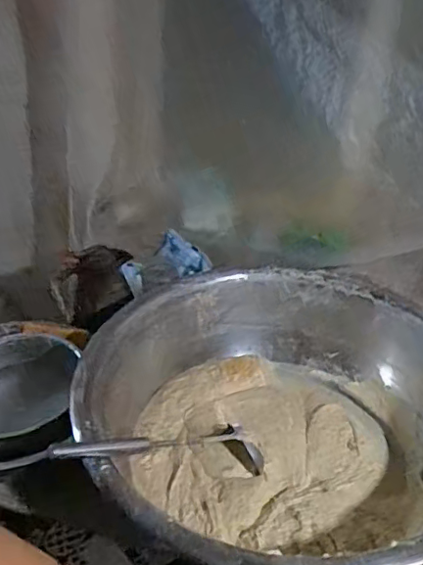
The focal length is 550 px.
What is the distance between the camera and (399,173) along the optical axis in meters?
0.951

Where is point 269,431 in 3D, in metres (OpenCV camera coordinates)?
(0.096, 0.245, 0.884)

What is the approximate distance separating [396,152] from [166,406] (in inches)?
22.67

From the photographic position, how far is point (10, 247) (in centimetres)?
135.6

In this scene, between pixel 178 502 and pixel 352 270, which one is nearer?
pixel 178 502

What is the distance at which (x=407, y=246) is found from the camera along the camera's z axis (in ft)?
3.262

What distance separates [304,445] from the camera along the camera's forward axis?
87.1 centimetres

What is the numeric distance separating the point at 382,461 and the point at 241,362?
1.033 ft

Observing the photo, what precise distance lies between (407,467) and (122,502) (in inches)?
19.41

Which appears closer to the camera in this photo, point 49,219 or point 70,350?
point 70,350

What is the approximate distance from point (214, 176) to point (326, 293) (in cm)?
31.3

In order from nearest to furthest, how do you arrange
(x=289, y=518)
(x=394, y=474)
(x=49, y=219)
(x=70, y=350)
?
(x=289, y=518), (x=394, y=474), (x=70, y=350), (x=49, y=219)

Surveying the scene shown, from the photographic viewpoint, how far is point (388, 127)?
2.986 feet

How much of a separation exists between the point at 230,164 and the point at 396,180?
307 mm

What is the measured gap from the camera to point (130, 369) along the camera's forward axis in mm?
889

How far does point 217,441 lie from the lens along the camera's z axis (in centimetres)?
81.4

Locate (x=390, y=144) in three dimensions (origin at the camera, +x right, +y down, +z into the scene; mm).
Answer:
(299, -228, 926)

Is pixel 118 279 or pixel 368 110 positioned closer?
pixel 368 110

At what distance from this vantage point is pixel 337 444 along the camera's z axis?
86.3cm

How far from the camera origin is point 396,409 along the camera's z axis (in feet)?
3.075

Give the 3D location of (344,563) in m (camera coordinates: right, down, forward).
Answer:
(0.136, 0.288, 0.537)

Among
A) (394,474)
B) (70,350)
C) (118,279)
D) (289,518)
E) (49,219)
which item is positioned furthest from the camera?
(49,219)

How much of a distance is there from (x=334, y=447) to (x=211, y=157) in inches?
22.52
